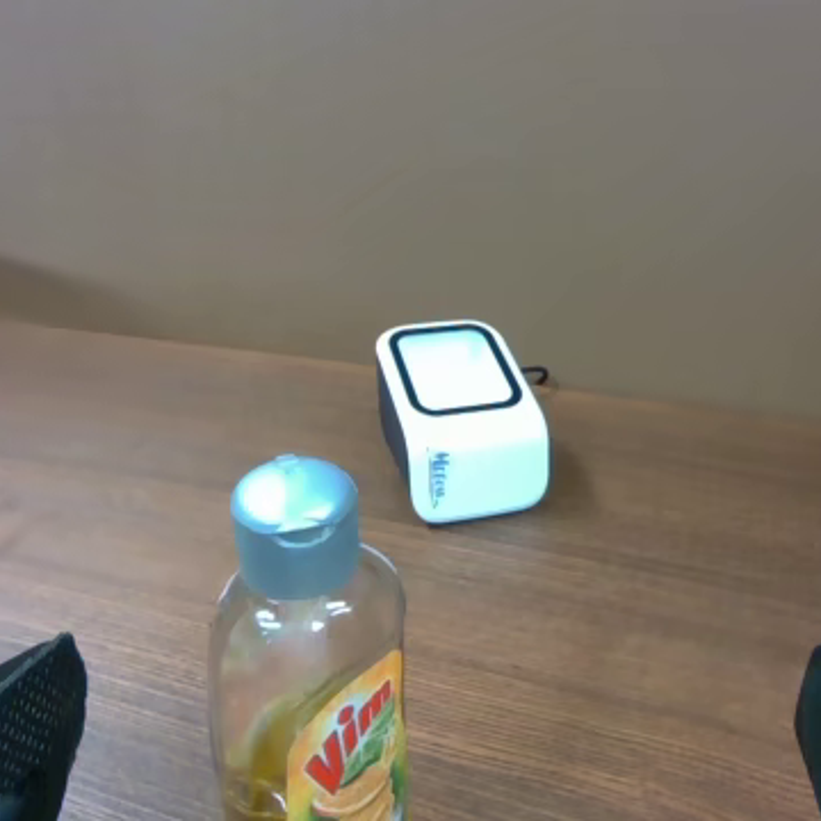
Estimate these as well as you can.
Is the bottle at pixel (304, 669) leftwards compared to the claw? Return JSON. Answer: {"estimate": true}
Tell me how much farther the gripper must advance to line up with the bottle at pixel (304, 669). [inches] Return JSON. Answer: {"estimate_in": 2.8}
